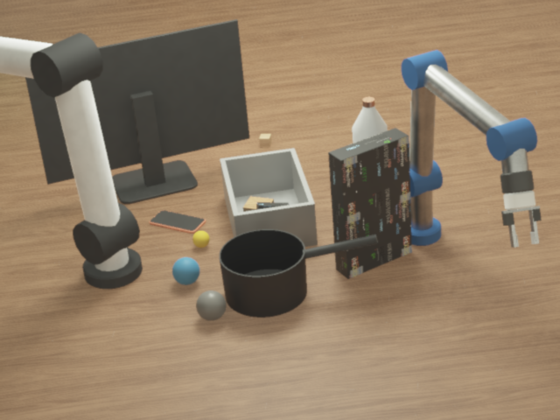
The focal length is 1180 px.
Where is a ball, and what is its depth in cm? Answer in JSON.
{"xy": [211, 305], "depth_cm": 265.4}
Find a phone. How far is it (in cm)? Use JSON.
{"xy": [178, 221], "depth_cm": 306.9}
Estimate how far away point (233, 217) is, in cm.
289.4
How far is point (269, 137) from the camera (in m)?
3.39
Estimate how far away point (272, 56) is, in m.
3.96
